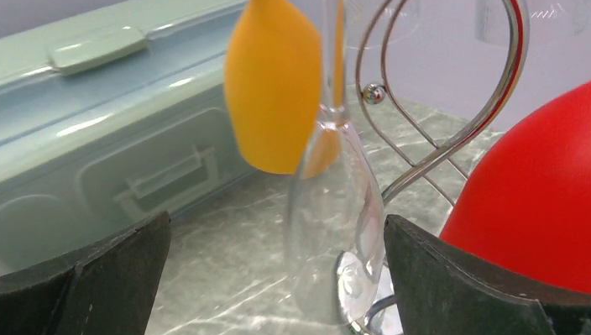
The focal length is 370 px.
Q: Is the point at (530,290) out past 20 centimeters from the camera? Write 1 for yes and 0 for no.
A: 0
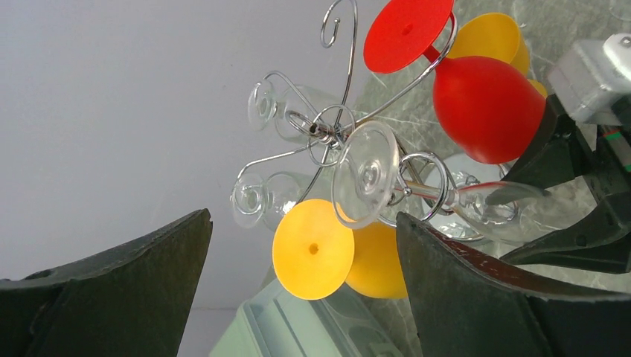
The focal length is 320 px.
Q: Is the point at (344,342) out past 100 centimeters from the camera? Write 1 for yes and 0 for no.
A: 0
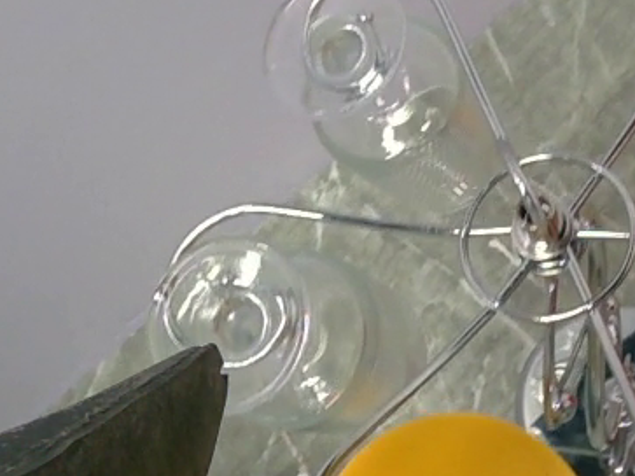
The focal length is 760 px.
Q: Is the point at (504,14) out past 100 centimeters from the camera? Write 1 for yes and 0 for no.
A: 0
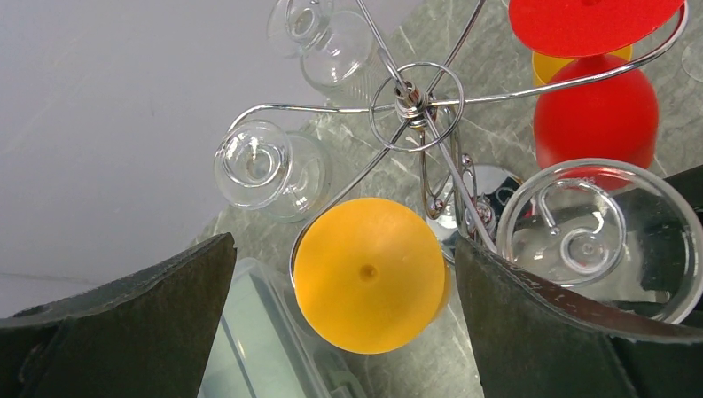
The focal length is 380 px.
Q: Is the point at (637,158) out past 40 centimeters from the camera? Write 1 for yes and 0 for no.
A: 0
